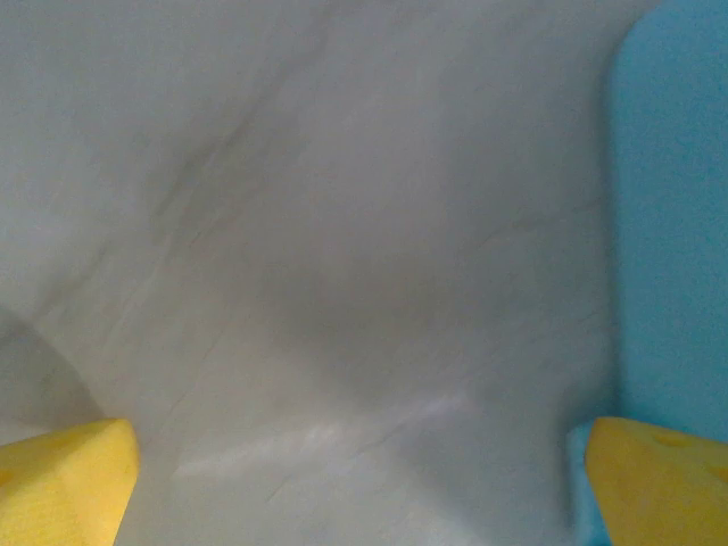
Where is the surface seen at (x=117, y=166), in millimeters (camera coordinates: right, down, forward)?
(-45, -20, 84)

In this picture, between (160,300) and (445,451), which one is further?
(445,451)

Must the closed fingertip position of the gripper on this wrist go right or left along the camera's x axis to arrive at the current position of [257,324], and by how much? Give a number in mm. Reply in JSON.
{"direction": "left", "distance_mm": 23}

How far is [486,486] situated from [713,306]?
74mm

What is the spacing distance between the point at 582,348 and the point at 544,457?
35 mm

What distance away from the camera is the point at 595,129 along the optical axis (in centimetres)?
11.0

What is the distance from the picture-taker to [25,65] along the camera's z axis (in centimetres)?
7.6

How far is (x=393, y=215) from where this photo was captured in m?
0.101

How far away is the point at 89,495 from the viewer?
79mm

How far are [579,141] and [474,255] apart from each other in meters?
0.039

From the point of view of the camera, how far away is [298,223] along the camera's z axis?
9.5 cm

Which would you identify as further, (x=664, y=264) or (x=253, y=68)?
(x=664, y=264)

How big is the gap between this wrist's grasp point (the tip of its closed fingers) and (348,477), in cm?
2.7

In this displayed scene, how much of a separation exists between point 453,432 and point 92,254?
0.096m

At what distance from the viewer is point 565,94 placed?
0.346ft

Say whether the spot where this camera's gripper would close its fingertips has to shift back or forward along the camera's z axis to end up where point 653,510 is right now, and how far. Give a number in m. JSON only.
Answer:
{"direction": "back", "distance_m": 0.018}

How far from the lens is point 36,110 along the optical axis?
7.8 centimetres

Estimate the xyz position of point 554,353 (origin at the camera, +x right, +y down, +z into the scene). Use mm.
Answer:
(54, 22, 123)

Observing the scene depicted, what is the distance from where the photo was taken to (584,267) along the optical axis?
11.9 centimetres

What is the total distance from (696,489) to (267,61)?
10.2 cm

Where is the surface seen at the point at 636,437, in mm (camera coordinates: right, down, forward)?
(50, 29, 79)

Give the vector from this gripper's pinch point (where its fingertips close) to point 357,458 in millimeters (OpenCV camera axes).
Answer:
(-1, 12, 20)

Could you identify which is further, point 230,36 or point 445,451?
point 445,451

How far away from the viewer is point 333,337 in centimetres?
10.4

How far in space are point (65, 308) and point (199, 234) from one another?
0.097ft
